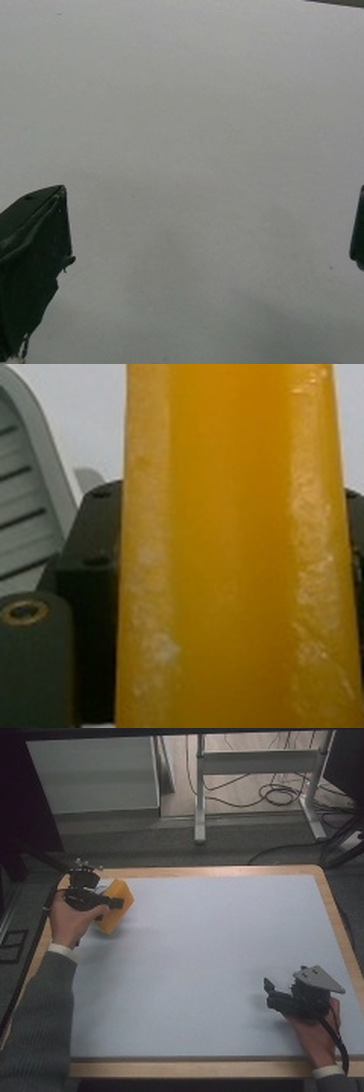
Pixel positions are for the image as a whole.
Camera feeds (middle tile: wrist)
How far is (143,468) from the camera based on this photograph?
8.1 centimetres

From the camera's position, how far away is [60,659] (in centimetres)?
6.8

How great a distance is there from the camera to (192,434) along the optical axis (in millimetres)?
82

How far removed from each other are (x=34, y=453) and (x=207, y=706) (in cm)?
12.9

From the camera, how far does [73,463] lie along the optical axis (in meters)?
0.24

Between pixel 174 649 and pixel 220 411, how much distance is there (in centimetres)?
3.6

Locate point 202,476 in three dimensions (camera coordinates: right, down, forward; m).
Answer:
(0.003, -0.010, 0.080)

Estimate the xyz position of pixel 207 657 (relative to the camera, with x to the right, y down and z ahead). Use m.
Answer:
(0.003, 0.014, 0.073)

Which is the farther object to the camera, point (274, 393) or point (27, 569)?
point (27, 569)

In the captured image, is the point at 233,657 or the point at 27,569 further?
the point at 27,569

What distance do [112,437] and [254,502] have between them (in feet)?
0.58

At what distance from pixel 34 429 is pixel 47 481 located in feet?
0.06

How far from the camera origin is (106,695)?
0.280ft

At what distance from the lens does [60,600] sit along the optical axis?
0.08 m

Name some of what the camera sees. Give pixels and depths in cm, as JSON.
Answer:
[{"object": "bar", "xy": [231, 411], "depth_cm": 8.3}]

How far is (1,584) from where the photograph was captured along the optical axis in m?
0.18

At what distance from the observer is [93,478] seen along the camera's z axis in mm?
188
